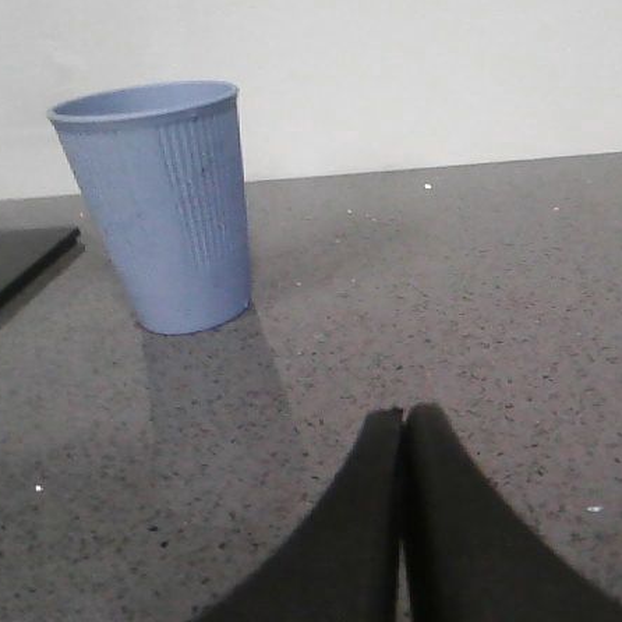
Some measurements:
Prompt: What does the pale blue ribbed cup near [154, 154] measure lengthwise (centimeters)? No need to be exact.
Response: 12

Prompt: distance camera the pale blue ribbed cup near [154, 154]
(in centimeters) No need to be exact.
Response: 29

